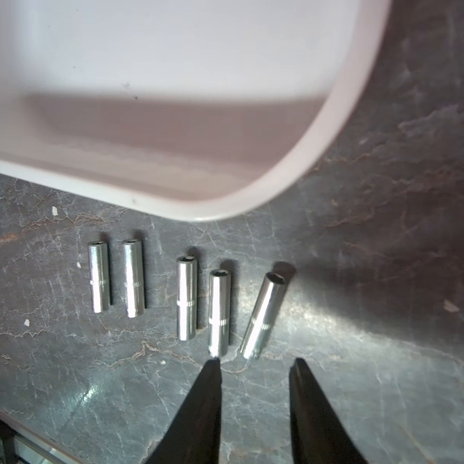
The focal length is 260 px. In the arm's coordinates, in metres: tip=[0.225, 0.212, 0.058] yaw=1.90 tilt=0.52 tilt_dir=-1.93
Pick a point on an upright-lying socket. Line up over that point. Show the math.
Upright-lying socket: pixel (218, 313)
Where the gripper would land: (289, 316)
Offset right in the image ~ -0.038 m
Offset up in the image ~ -0.002 m
Image right, in the arm's axes = (cos(yaw), sin(yaw)) = (cos(1.90), sin(1.90)) = (-0.323, 0.946)
Image up, in the arm's axes = (-sin(yaw), cos(yaw)) = (-0.946, -0.323)
Move = offset right * image right + offset up * image up = -0.038 * (-0.323, 0.946) + (-0.002) * (-0.946, -0.323) = (0.014, -0.035) m
Goal = tip + move = (0.225, 0.212) + (0.014, -0.035) = (0.239, 0.177) m
Length of the move = sqrt(0.014**2 + (-0.035)**2) = 0.038 m
Already lined up (within 0.02 m)? 0.038 >= 0.02, so no
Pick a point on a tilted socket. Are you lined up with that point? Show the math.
Tilted socket: pixel (264, 315)
Where the gripper would land: (289, 316)
Offset right in the image ~ -0.011 m
Offset up in the image ~ 0.003 m
Image right, in the arm's axes = (cos(yaw), sin(yaw)) = (cos(1.90), sin(1.90)) = (-0.323, 0.946)
Image up, in the arm's axes = (-sin(yaw), cos(yaw)) = (-0.946, -0.323)
Move = offset right * image right + offset up * image up = -0.011 * (-0.323, 0.946) + 0.003 * (-0.946, -0.323) = (0.001, -0.011) m
Goal = tip + move = (0.225, 0.212) + (0.001, -0.011) = (0.226, 0.201) m
Length of the move = sqrt(0.001**2 + (-0.011)**2) = 0.011 m
Lined up (within 0.02 m)? 0.011 < 0.02, so yes
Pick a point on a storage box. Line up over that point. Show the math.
Storage box: pixel (326, 132)
Where the gripper would land: (289, 316)
Offset right in the image ~ 0.026 m
Offset up in the image ~ 0.075 m
Image right, in the arm's axes = (cos(yaw), sin(yaw)) = (cos(1.90), sin(1.90)) = (-0.323, 0.946)
Image up, in the arm's axes = (-sin(yaw), cos(yaw)) = (-0.946, -0.323)
Move = offset right * image right + offset up * image up = 0.026 * (-0.323, 0.946) + 0.075 * (-0.946, -0.323) = (-0.079, 0.000) m
Goal = tip + move = (0.225, 0.212) + (-0.079, 0.000) = (0.146, 0.212) m
Length of the move = sqrt((-0.079)**2 + 0.000**2) = 0.079 m
Already lined up (within 0.02 m)? 0.079 >= 0.02, so no
